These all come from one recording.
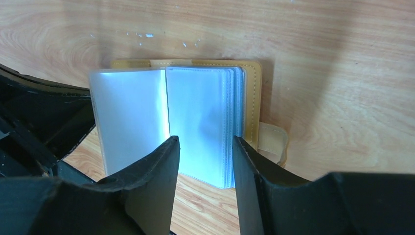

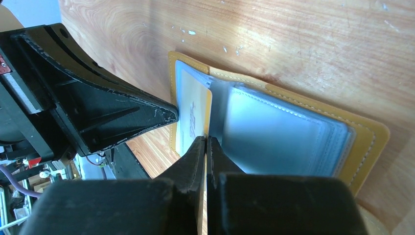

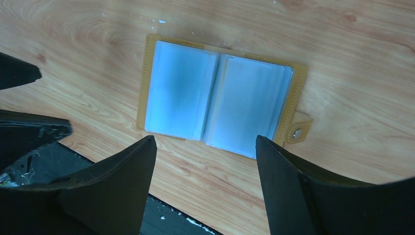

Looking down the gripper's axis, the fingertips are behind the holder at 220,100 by 6 cm.
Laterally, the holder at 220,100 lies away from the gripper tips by 2 cm right.
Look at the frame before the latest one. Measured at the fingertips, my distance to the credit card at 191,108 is 3 cm.
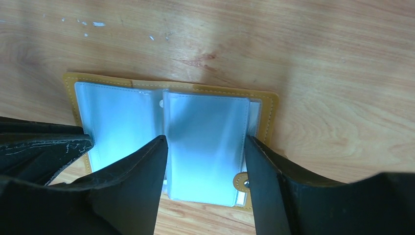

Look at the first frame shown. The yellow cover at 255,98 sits 5 cm from the gripper's fingertips.
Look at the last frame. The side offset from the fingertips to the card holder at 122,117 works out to 6 cm left.
